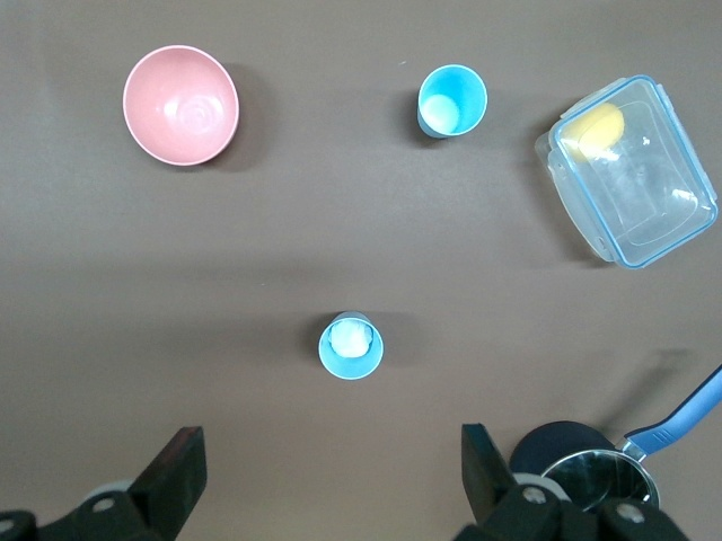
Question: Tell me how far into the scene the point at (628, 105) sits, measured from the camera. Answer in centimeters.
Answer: 50.6 cm.

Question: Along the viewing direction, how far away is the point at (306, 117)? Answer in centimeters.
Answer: 55.7 cm.

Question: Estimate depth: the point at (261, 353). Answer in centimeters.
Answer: 60.1 cm.

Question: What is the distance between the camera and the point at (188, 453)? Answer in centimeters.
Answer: 13.5 cm.

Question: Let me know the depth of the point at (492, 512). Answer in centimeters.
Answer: 11.0 cm.

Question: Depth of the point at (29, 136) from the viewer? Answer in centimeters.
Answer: 55.5 cm.

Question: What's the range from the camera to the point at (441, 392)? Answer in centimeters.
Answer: 61.3 cm.

